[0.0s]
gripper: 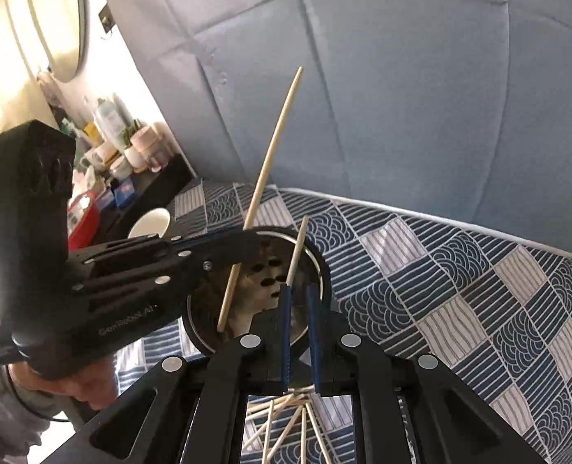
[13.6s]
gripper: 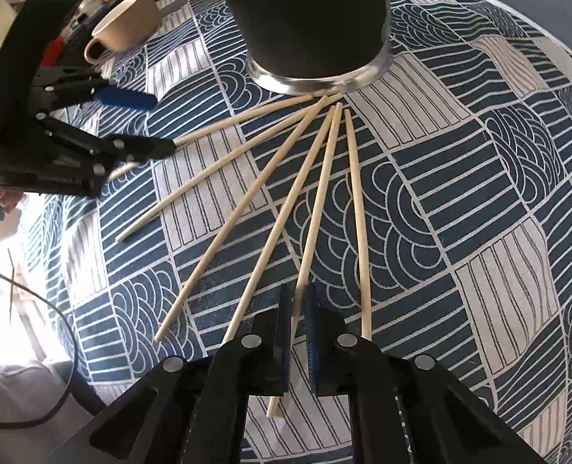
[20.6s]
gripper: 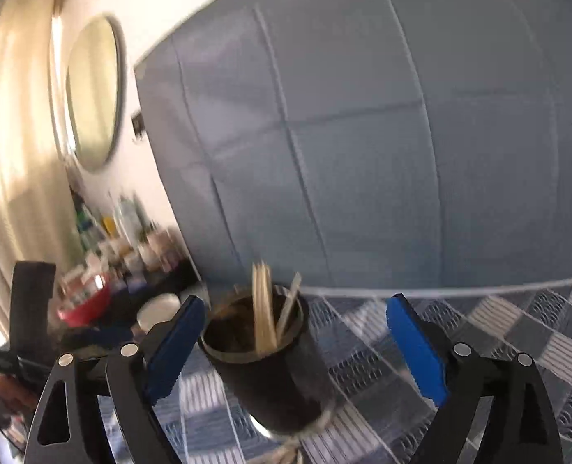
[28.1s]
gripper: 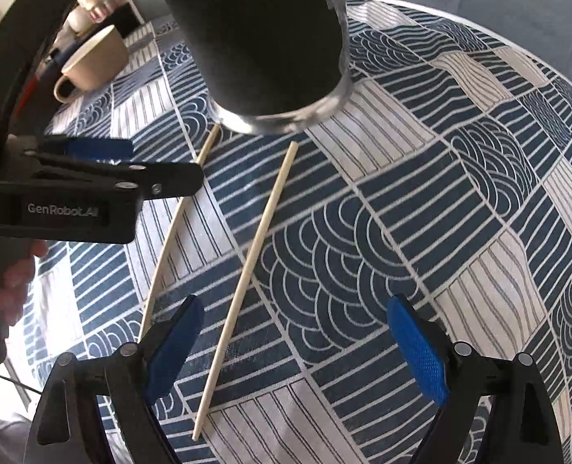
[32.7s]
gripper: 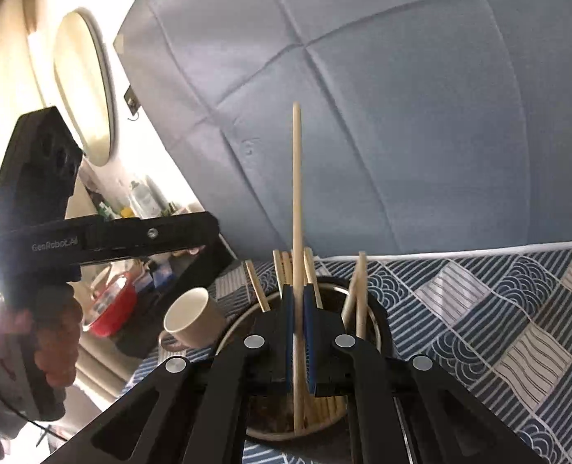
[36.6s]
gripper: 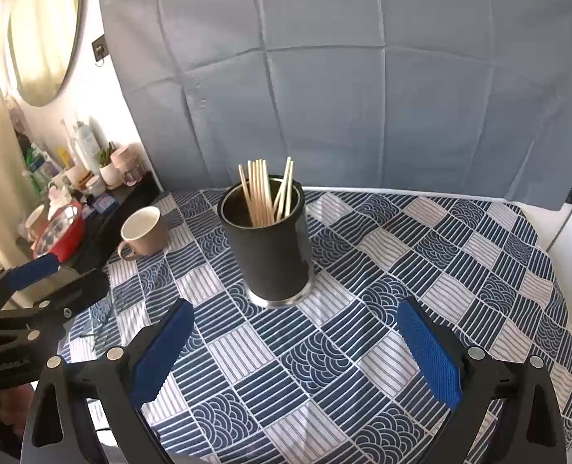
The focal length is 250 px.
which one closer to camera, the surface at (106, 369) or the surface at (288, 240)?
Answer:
The surface at (106, 369).
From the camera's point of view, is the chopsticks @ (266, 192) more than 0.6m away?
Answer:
No.
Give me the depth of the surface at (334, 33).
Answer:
Roughly 0.320m.
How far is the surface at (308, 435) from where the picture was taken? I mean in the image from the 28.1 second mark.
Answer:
Roughly 0.102m.
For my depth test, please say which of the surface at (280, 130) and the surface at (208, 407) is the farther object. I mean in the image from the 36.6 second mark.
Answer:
The surface at (280, 130).
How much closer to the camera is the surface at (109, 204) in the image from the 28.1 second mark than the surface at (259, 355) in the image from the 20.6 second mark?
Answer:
0.112m.
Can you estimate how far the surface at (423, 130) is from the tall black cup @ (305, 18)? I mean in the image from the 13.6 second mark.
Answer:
Roughly 0.098m.
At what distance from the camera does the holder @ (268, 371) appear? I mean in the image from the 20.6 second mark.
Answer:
Roughly 0.179m.
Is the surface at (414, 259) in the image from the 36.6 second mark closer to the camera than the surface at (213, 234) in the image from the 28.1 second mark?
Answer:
No.
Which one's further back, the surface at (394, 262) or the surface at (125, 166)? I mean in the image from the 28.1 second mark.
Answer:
The surface at (394, 262).
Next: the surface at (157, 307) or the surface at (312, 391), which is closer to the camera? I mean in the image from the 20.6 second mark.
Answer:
The surface at (312, 391).
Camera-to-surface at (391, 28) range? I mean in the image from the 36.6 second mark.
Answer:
Roughly 0.289m.
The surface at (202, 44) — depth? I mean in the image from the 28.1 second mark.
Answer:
Roughly 0.107m.
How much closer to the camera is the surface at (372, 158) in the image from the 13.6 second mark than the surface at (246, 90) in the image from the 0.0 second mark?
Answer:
0.185m.
